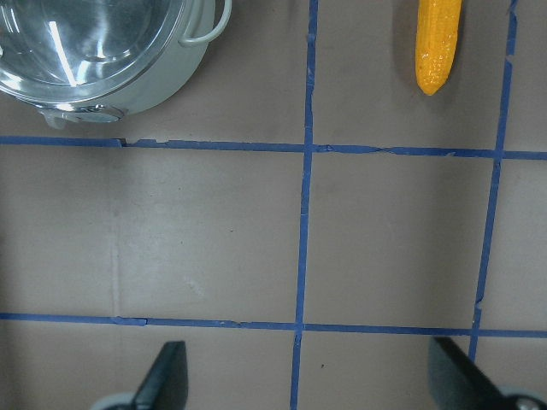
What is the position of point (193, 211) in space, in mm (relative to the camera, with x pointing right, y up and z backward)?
(-104, -8, -508)

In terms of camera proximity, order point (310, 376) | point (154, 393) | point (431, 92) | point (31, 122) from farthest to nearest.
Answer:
point (310, 376), point (31, 122), point (431, 92), point (154, 393)

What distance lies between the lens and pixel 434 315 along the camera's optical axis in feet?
1.733

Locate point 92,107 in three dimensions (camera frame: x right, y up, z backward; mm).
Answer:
(-171, 92, -371)

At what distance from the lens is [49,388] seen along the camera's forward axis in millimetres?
556

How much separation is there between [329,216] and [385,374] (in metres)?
0.236

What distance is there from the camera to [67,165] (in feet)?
1.645

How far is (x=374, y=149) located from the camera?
0.492 meters

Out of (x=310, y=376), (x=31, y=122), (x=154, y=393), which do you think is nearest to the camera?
(x=154, y=393)

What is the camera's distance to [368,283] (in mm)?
522

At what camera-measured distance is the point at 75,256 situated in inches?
20.55

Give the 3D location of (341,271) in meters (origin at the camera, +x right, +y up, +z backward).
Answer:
(0.086, -0.086, -0.519)

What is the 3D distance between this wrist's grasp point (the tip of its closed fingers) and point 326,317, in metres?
0.386

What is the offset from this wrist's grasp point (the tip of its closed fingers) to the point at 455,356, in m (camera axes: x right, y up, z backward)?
(0.046, 0.009, 0.033)

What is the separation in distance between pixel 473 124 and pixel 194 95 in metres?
0.342

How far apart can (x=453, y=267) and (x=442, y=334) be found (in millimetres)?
94

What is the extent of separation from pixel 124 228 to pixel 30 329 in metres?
0.199

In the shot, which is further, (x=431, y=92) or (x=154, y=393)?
(x=431, y=92)

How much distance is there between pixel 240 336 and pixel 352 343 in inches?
5.96

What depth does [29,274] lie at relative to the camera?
527mm

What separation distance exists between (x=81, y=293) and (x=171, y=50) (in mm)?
353

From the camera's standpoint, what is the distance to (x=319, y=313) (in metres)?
0.530

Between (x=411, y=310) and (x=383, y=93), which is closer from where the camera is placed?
(x=383, y=93)

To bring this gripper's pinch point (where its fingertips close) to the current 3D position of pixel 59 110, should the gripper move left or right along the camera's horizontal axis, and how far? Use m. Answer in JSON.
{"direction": "left", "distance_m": 0.213}

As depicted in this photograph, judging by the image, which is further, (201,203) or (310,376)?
(310,376)

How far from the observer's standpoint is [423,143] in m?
0.489

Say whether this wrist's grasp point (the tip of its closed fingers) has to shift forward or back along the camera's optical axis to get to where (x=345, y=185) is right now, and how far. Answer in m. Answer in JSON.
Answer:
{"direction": "forward", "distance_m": 0.340}
